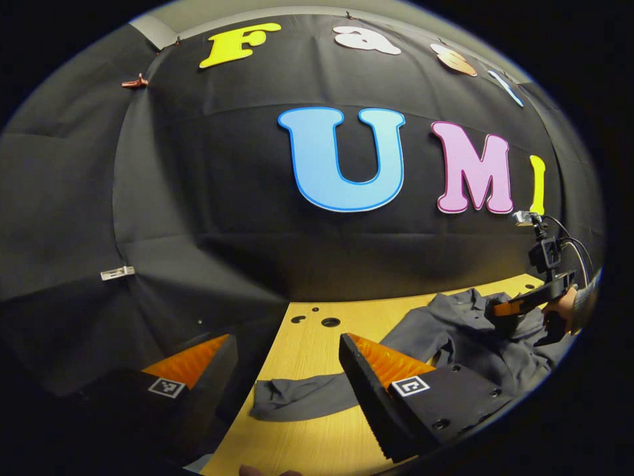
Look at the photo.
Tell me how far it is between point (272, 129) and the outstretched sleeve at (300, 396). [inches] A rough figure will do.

Roughly 26 inches.

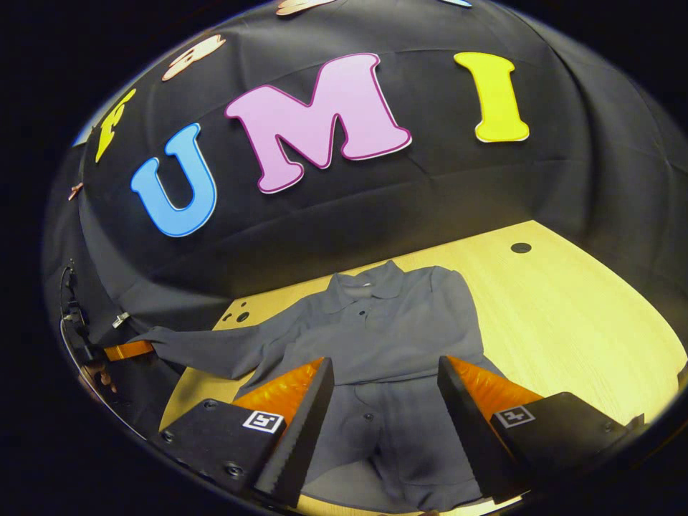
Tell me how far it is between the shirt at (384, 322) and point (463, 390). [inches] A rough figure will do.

Roughly 13 inches.

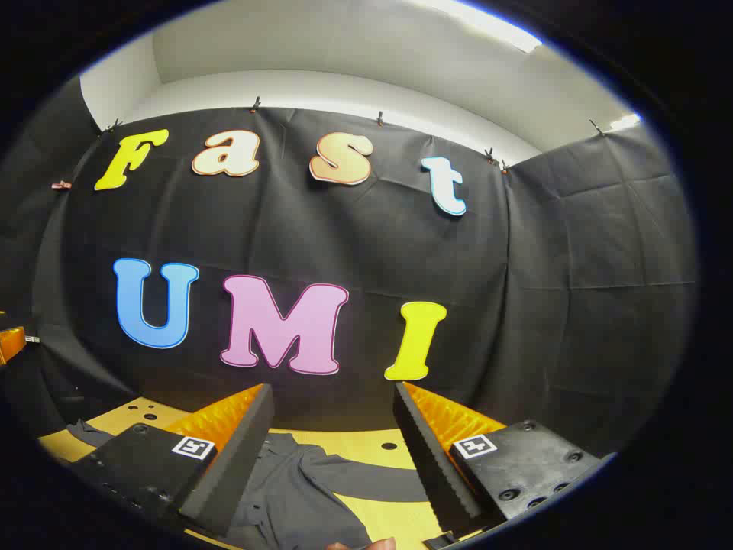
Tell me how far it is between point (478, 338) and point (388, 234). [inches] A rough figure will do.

Roughly 21 inches.

